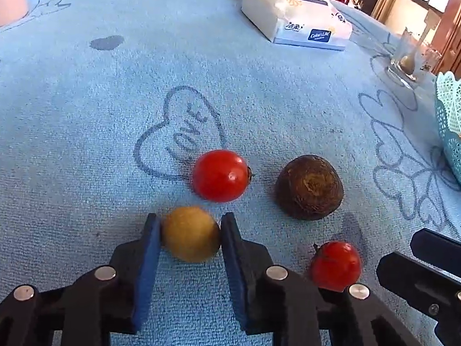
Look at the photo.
Which edge should a side-to-side scan start from, left or right, if the red tomato seen at <221, 175> is meant to come ahead of the tissue pack? Return JSON.
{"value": "left"}

To touch the red tomato seen at <221, 175> and then the tissue pack, should the gripper travel to the left or right? Return JSON.
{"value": "right"}

Suppose a half-photo thumbnail must exclude the small brown fruit seen at <308, 187>. Which half, right or left, should it show? Return JSON.
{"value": "left"}

Passing an item from the spot of the small brown fruit seen at <308, 187> to the spot of the yellow fruit seen at <189, 232>, which image direction does it move: left or right? Return JSON.
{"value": "left"}

Measuring in pixels up from the bottom edge of the photo, is the red tomato seen at <221, 175> at a lesser height than the tissue pack? Return JSON.
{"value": "yes"}

